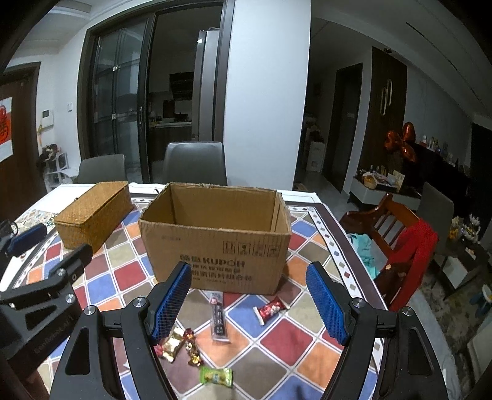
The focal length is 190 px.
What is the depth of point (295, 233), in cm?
51.3
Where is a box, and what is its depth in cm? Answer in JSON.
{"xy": [215, 246], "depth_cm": 26.5}
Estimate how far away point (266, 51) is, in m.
1.01
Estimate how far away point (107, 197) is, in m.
0.43
